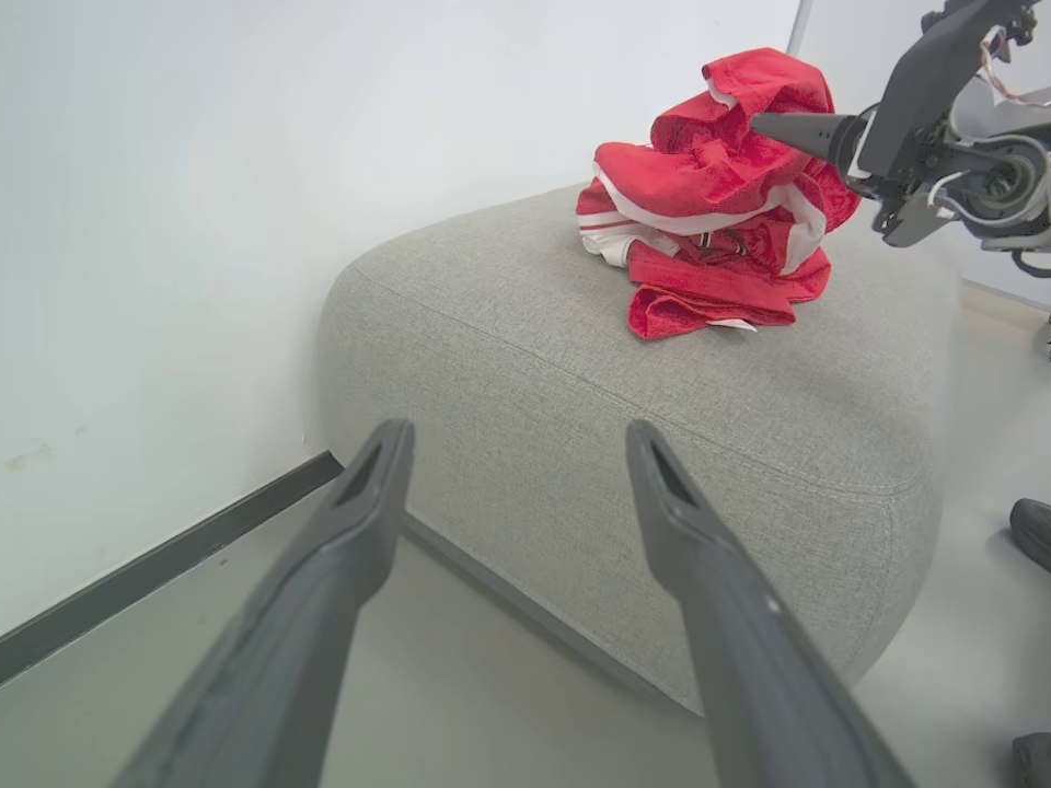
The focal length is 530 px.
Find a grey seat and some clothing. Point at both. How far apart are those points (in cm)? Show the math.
Grey seat: pixel (600, 361), depth ≈ 39.6 cm
Clothing: pixel (720, 186), depth ≈ 37.9 cm
Offset across the image ≈ 15.0 cm
Depth offset = 39.6 - 37.9 = 1.7 cm
Straight-line distance = sqrt(offset across the image^2 + depth offset^2) = sqrt(15.0^2 + 1.7^2) = 15.1 cm
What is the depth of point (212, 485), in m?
0.57
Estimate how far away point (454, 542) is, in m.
0.52
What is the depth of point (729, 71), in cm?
39.3
